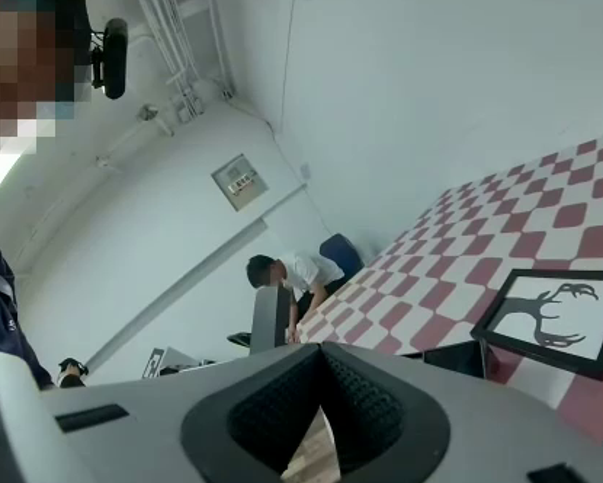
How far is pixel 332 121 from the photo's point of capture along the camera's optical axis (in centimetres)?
144.8

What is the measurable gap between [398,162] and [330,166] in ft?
2.85

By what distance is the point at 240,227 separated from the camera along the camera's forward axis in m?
2.53

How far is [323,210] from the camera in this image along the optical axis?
2.64 meters

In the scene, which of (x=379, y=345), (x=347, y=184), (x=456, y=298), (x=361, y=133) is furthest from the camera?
(x=347, y=184)

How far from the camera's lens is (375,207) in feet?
5.71

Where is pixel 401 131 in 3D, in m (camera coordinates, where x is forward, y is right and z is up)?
(0.992, 0.513, 0.572)

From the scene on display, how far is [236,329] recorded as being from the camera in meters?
2.50

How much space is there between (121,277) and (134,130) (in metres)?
1.73

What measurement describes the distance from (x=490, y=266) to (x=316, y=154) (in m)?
1.93

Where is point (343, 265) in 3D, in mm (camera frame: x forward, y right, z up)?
(1855, 360, -208)

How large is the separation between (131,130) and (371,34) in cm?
267.9

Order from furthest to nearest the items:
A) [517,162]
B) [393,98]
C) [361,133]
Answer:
[361,133], [393,98], [517,162]

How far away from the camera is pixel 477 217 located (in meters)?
0.55

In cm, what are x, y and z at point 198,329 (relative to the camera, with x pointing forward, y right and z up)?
(243.6, -123.8, -104.5)

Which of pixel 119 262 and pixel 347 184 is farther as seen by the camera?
pixel 119 262

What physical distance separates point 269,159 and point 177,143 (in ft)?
3.88

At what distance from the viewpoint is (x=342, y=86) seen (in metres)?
1.11

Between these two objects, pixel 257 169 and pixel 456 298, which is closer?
pixel 456 298

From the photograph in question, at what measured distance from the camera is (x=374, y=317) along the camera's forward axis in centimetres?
53.5

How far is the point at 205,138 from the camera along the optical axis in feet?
8.15

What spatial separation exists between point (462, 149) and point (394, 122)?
38.8cm

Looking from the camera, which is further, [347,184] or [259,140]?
[259,140]
